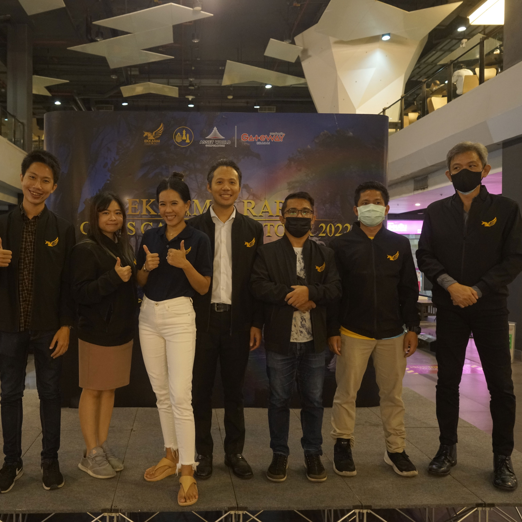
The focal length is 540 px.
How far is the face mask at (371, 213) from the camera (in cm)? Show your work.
Edge pixels: (357, 215), (385, 215)
Real size parallel to the image plane ~ 15.3 cm
Size in the image = 385 - 357 = 28 px
Distance = focal length * real size / size in the image = 540 * 15.3 / 28 = 295.1 cm
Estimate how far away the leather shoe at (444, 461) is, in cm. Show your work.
Edge pixels: (457, 443), (437, 475)
Real size parallel to the image plane ~ 21.5 cm
Size in the image = sqrt((457 - 437)**2 + (475 - 443)**2) = 38 px
Distance = focal length * real size / size in the image = 540 * 21.5 / 38 = 305.5 cm
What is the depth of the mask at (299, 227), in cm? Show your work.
Edge pixels: (284, 227), (310, 227)
Real size parallel to the image plane ~ 14.3 cm
Size in the image = 310 - 284 = 26 px
Distance = focal length * real size / size in the image = 540 * 14.3 / 26 = 297.0 cm
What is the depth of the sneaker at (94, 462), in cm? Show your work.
Edge pixels: (92, 448), (109, 478)
Real size parallel to the image plane ~ 18.5 cm
Size in the image = sqrt((109 - 92)**2 + (478 - 448)**2) = 34 px
Distance = focal length * real size / size in the image = 540 * 18.5 / 34 = 293.8 cm
